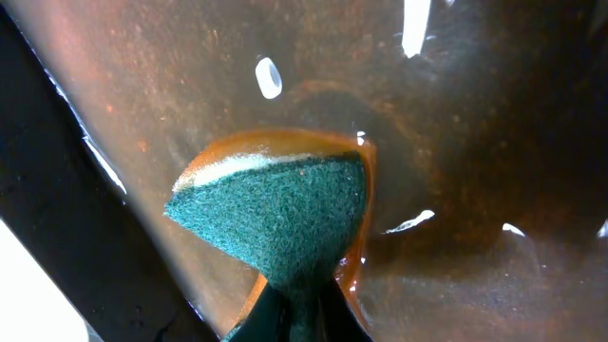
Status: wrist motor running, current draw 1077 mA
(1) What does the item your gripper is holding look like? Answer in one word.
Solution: Sponge
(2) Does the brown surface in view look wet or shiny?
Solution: Yes, the brown surface looks wet and shiny.
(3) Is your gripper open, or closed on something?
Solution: It is closed on something.
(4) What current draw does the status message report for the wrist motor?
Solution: 1077 mA
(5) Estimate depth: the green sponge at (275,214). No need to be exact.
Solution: 8cm
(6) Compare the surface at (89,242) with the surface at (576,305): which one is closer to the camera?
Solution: the surface at (576,305)
